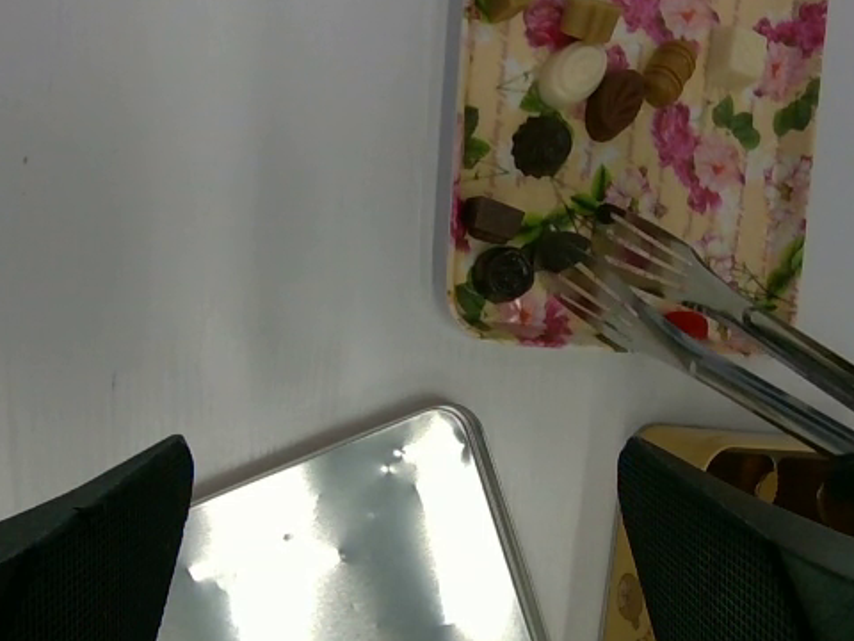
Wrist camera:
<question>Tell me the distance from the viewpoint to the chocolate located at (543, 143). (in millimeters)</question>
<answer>Roughly 336 millimeters.</answer>
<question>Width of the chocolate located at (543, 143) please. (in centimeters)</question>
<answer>2.9 centimeters, roughly.</answer>
